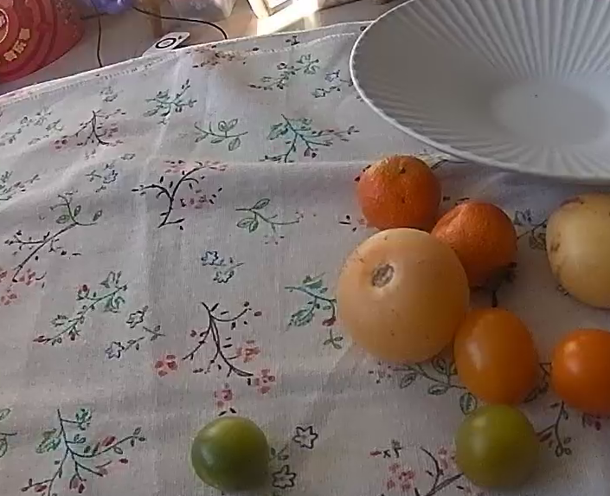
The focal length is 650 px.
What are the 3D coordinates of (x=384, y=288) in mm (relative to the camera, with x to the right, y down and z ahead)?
(28, 14, 230)

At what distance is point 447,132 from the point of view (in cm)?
28.7

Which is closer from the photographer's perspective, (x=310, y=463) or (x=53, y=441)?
(x=310, y=463)

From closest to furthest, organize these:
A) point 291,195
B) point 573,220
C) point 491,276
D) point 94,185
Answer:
point 573,220
point 491,276
point 291,195
point 94,185

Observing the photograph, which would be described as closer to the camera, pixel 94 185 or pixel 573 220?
pixel 573 220

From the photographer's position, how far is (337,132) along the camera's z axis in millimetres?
366

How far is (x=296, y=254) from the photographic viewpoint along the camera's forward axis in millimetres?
302

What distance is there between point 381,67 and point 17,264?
219 mm

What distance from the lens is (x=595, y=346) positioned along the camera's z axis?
0.669 feet

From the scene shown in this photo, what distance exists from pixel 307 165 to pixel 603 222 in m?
0.16

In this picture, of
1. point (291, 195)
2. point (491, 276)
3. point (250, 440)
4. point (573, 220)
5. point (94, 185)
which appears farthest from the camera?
point (94, 185)

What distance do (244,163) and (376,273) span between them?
136mm

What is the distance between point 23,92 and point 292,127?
0.861 ft

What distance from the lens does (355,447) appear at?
225 millimetres

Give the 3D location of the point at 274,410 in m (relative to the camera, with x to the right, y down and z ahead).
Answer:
(-0.012, 0.062, 0.243)

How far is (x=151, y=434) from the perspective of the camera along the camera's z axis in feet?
0.80

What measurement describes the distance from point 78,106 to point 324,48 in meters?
0.18

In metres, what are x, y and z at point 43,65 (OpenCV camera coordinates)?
(-0.561, -0.415, 1.282)

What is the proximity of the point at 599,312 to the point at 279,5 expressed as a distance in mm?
1137

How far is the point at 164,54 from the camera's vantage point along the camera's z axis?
46.2cm

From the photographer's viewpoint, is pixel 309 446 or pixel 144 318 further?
pixel 144 318

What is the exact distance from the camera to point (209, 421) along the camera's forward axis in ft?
0.80

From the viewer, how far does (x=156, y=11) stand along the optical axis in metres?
1.22
